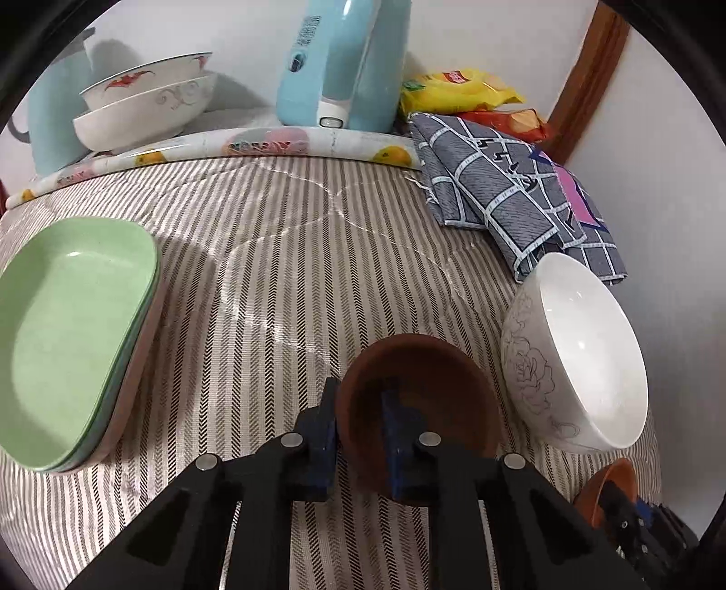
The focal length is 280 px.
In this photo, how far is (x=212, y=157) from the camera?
0.21 m

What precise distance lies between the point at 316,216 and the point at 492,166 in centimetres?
14.2

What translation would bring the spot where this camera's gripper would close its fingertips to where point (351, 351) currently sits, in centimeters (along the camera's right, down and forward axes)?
(-0.3, -1.7, 1.1)

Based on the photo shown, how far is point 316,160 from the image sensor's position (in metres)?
0.23

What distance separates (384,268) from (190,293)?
0.393 feet

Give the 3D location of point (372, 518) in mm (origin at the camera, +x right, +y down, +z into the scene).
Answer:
(6, 89, 99)

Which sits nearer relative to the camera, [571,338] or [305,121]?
[571,338]

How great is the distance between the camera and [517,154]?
0.740 feet

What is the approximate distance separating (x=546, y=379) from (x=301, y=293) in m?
0.13

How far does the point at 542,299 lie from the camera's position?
0.343ft

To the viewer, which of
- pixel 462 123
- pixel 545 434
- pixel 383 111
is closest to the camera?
pixel 545 434

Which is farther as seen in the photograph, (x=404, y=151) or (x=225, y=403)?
(x=404, y=151)

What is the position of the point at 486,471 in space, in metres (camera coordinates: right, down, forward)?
(0.037, 0.045, 0.065)

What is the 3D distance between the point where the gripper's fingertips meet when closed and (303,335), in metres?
0.04

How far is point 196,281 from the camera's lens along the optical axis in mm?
142

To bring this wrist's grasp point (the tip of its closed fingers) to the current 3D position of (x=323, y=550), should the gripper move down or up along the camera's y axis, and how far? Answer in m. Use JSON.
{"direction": "down", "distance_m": 0.065}

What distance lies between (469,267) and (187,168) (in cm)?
26.4

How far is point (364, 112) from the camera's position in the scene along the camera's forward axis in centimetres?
23.5

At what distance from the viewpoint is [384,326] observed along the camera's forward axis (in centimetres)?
15.3

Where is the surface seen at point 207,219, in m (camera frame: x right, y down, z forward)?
(-0.108, -0.068, 0.170)

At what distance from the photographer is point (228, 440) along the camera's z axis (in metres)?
0.10

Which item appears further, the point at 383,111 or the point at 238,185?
the point at 383,111

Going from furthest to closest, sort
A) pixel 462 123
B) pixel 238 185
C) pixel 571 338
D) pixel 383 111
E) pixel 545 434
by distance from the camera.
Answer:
pixel 383 111 > pixel 462 123 > pixel 238 185 > pixel 571 338 > pixel 545 434

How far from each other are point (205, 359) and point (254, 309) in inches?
1.47

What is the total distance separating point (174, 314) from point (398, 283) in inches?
5.29

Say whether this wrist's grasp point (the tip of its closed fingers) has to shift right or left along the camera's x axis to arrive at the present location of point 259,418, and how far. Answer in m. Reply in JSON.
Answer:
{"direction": "left", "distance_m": 0.044}

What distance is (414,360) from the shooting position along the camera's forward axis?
12.5cm
